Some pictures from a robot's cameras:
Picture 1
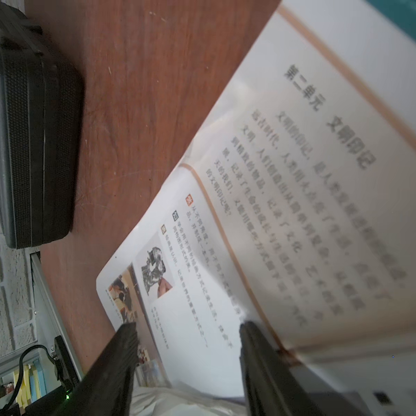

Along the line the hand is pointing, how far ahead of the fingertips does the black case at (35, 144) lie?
Looks like 13.8 centimetres.
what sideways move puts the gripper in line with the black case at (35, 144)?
Should be 13.6 centimetres left.
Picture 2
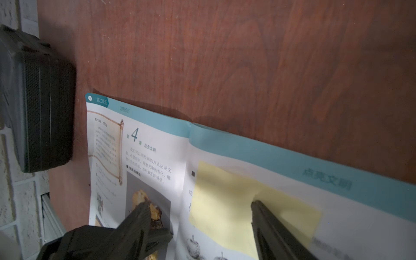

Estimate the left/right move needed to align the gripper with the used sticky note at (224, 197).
Roughly 1.6 centimetres right.
